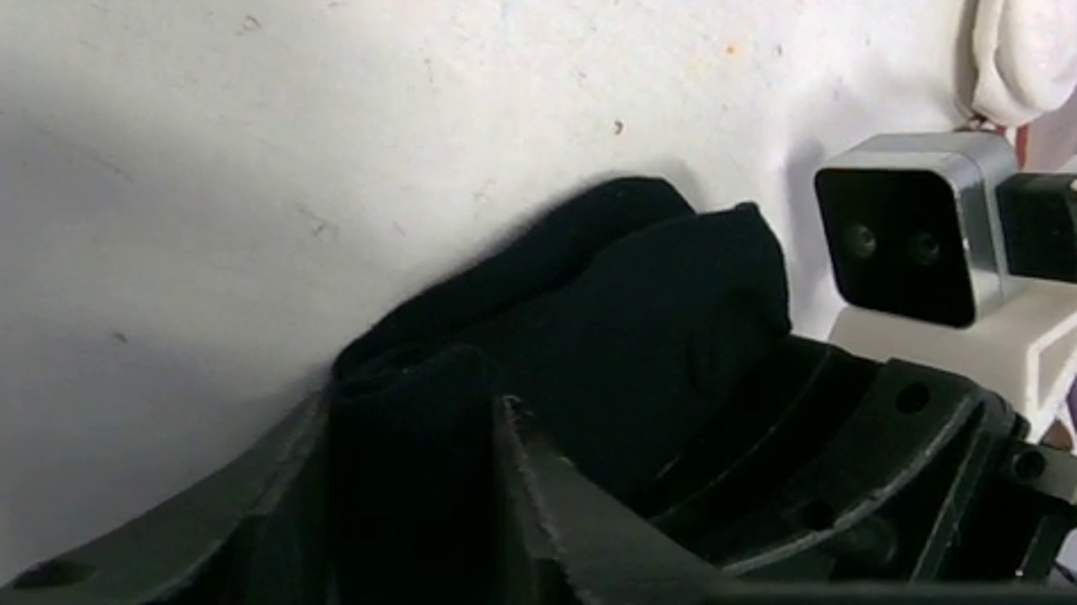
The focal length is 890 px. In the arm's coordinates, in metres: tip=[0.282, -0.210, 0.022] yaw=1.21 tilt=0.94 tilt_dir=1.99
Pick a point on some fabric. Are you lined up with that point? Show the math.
Fabric: at (629, 308)
Where the gripper would land if it went straight down: (412, 414)
Gap right in the picture ≈ 0.052 m
Gap up in the picture ≈ 0.009 m
Picture right, in the arm's axes = (cos(yaw), sin(yaw)) = (cos(1.21), sin(1.21)) = (0.353, 0.936)
Picture up, in the arm's axes = (-sin(yaw), cos(yaw)) = (-0.936, 0.353)
Move = gap right * picture right + gap up * picture up = 0.052 * (0.353, 0.936) + 0.009 * (-0.936, 0.353) = (0.010, 0.052) m
Goal = tip + move = (0.282, -0.210) + (0.010, 0.052) = (0.292, -0.158) m
Distance to move = sqrt(0.010^2 + 0.052^2) = 0.053 m
Lined up (within 0.02 m)? 0.053 >= 0.02, so no
